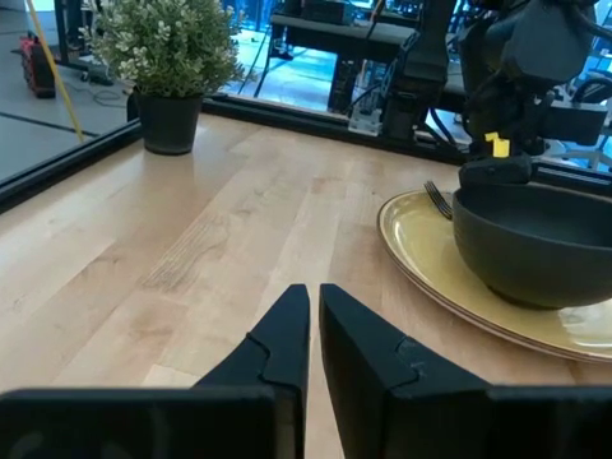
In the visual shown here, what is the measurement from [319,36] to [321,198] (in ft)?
2.375

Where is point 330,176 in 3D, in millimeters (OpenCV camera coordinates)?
(32, -72, 564)

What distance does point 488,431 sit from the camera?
0.124 ft

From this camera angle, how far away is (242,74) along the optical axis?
52.8 cm

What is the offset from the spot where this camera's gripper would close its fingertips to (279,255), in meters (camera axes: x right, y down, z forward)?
(-0.028, 0.004, 0.271)

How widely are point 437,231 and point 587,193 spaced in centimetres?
39.0

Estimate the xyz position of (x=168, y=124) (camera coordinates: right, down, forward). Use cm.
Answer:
(-17.3, -13.2, 50.7)

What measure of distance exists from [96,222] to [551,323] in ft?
1.325

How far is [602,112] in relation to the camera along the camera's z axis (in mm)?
380

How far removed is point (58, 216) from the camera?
37.2 centimetres

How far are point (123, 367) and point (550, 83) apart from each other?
37.7cm

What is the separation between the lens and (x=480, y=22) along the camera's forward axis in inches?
15.75

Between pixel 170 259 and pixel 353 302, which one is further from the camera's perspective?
pixel 170 259

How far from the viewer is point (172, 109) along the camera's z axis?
1.616 feet

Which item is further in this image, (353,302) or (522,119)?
(522,119)

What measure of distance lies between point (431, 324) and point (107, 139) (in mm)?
435

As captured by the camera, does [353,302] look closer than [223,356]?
Yes

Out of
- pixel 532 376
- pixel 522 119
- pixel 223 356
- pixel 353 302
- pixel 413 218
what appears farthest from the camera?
pixel 413 218

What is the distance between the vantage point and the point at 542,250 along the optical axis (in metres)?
0.291

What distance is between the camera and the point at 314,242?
409mm

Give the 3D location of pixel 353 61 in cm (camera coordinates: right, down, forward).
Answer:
(12.2, -43.8, 109.0)

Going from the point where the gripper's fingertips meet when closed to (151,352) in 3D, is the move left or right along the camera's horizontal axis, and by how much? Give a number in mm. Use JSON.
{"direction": "left", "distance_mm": 103}

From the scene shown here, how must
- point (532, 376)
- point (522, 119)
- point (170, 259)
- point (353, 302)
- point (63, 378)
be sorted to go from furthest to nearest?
point (522, 119), point (170, 259), point (532, 376), point (63, 378), point (353, 302)

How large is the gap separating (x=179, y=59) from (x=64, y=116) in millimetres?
2824

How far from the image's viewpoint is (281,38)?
1116mm

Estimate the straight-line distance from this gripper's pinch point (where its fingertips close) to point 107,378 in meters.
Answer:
0.190

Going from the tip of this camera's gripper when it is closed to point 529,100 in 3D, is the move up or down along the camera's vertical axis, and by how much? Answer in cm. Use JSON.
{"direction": "up", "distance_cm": 13.6}
